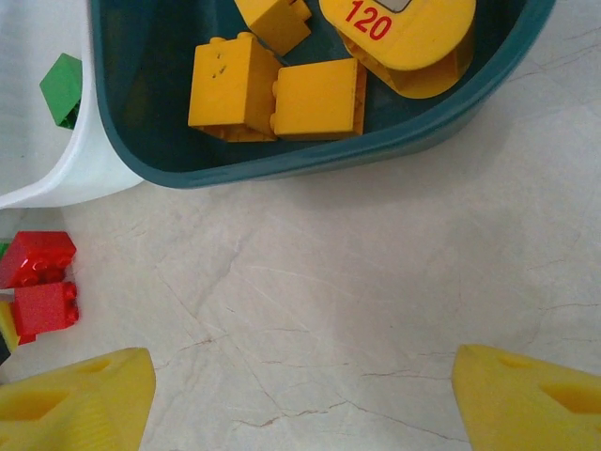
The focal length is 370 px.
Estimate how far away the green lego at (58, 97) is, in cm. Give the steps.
Real size ≈ 4.6 cm
Edge pixels: (54, 122), (67, 54)
Size in the image = √((67 − 54)² + (122 − 54)²) = 69 px
Distance = focal length × real size / size in the image = 370 × 4.6 / 69 = 24.7 cm
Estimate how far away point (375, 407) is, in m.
0.166
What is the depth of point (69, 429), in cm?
6.2
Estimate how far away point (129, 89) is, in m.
0.159
